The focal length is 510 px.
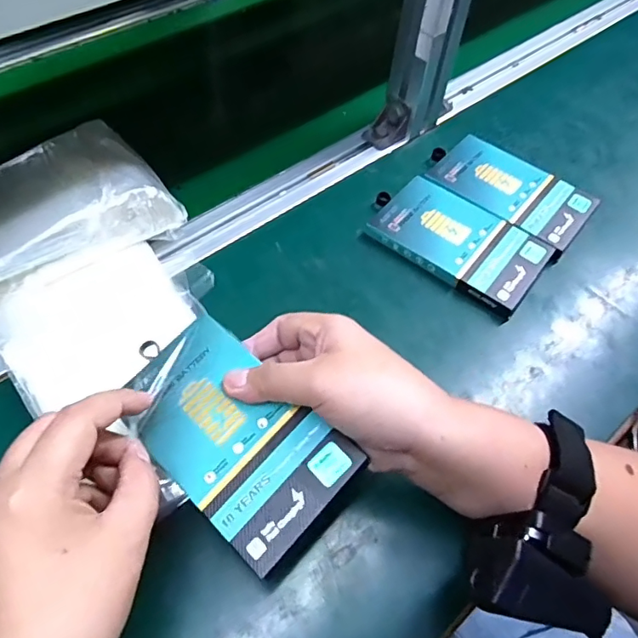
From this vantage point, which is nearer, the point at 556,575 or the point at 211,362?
the point at 556,575

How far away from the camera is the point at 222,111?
0.80m

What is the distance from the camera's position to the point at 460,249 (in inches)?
16.17

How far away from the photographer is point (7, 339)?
335mm

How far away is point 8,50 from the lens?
0.58 m

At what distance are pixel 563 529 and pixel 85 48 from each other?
2.171 feet

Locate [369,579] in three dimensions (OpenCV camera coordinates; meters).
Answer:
(0.029, 0.148, 0.288)

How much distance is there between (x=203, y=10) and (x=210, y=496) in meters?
0.62

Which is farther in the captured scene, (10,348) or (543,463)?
(10,348)

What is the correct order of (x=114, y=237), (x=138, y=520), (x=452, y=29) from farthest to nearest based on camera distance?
(x=452, y=29)
(x=114, y=237)
(x=138, y=520)

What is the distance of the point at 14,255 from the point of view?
33.9cm

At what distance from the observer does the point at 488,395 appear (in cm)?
35.4

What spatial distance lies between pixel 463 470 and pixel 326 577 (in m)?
0.10

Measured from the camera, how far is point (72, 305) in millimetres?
352

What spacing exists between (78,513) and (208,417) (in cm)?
8.4

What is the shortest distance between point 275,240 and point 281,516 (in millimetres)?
239

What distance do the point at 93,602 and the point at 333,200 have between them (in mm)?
348

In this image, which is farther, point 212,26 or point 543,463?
point 212,26

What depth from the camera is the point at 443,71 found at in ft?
1.51

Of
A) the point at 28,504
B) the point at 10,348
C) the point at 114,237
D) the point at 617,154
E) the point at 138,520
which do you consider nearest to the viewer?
the point at 28,504

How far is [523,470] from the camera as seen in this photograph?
24.8 centimetres

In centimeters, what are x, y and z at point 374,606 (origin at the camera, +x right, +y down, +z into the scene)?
(3.1, 15.9, 28.1)

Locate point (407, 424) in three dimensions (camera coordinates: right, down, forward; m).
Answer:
(0.043, 0.051, 0.246)
